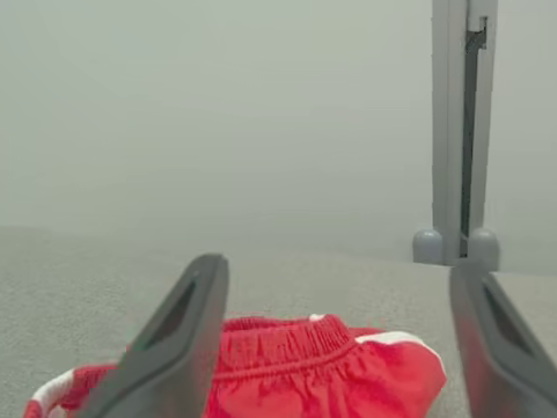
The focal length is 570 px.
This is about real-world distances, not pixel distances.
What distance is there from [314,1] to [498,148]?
273 millimetres

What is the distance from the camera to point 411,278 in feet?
1.383

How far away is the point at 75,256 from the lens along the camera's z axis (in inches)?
20.57

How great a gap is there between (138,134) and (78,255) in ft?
1.186

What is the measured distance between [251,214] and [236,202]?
2.8cm

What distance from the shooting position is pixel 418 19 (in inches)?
24.36

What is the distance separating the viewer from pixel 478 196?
27.21 inches

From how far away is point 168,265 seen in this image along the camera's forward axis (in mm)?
482

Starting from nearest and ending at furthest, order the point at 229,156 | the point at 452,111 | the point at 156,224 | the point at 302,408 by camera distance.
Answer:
1. the point at 302,408
2. the point at 452,111
3. the point at 229,156
4. the point at 156,224

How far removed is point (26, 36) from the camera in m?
0.862

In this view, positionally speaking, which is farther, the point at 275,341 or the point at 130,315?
the point at 130,315

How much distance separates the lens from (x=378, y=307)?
38.3 centimetres

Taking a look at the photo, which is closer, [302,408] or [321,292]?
[302,408]

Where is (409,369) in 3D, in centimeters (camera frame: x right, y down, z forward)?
(5.6, 6.9, 23.6)

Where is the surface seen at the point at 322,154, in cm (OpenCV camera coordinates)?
(5.9, -7.1, 74.3)

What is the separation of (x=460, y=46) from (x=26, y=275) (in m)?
0.488

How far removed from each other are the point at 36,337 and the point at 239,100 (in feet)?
1.445

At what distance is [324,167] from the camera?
2.457 feet

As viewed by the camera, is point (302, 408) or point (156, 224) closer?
point (302, 408)

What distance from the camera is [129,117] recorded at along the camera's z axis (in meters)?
0.849

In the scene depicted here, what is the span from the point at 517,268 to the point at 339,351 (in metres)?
0.550

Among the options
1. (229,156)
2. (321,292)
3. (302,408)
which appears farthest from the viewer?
(229,156)

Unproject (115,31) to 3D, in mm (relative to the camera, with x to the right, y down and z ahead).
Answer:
(-213, -233, 793)
